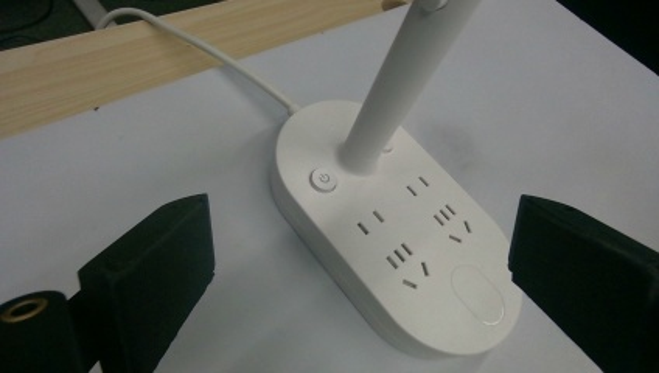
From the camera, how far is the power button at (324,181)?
Around 19.5 centimetres.
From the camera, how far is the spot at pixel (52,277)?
Around 16.8 centimetres.
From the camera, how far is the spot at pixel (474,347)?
Around 17.3 centimetres.
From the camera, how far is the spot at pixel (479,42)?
Around 37.2 centimetres.
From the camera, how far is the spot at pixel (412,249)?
Around 19.0 centimetres.
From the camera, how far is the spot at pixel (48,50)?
Around 25.4 centimetres.
